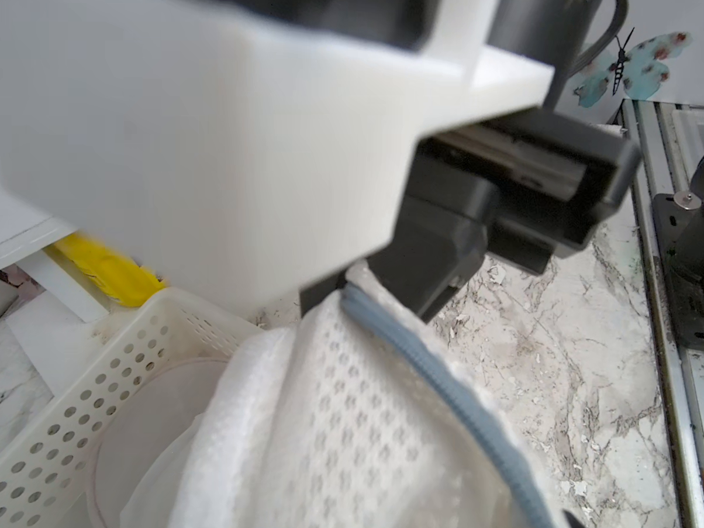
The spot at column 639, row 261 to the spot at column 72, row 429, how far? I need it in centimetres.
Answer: roughly 56.8 cm
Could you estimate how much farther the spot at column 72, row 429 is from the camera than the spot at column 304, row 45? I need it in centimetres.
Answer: 28.5 cm more distance.
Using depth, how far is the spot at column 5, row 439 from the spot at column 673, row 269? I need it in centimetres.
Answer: Just about 68.2 cm.
